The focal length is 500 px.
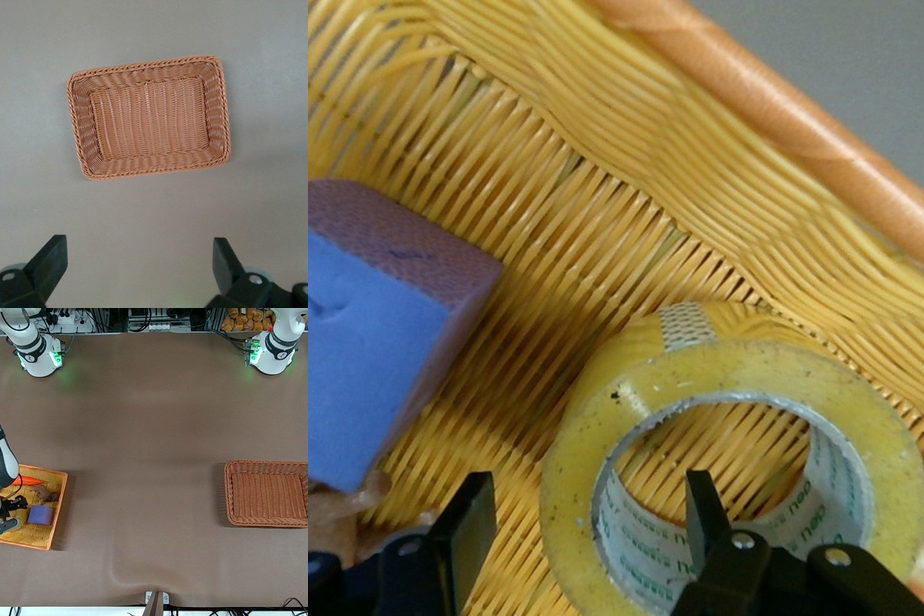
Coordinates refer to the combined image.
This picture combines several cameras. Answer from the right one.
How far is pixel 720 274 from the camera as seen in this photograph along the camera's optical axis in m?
0.173

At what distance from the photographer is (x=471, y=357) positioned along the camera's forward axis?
0.183 meters

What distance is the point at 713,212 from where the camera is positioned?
0.480 ft

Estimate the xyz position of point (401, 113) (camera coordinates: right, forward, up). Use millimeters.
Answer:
(-70, 163, 64)

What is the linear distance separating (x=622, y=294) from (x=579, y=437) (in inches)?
2.35

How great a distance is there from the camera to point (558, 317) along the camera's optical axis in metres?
0.182

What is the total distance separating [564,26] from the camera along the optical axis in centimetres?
11.3

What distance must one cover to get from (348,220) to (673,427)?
0.130 meters

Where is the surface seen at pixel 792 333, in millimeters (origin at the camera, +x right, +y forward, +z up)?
(53, 149, -8)

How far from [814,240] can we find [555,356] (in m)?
0.101

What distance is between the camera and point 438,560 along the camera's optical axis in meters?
0.109

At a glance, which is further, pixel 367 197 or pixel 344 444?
pixel 367 197

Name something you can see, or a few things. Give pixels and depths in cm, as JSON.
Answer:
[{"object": "tape", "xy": [742, 368], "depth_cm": 12.7}, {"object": "cube", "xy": [326, 321], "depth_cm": 12.0}, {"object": "yellow wicker tray", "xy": [812, 148], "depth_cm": 10.3}]

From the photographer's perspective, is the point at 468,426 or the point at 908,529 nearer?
the point at 908,529

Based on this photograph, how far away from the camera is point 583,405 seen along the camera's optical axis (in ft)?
0.439

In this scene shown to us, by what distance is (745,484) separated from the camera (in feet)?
0.640

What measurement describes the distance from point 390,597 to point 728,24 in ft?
0.603

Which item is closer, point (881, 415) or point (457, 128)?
point (881, 415)
